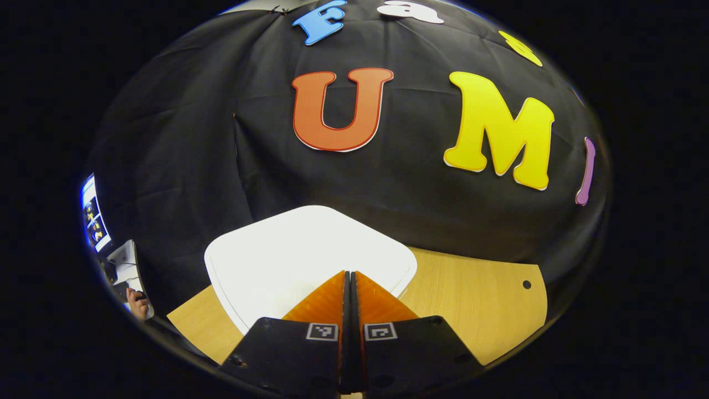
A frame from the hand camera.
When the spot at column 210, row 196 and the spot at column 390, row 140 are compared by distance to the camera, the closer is the spot at column 390, row 140.
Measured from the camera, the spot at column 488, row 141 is 12 inches away.
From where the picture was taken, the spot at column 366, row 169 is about 17 inches away.
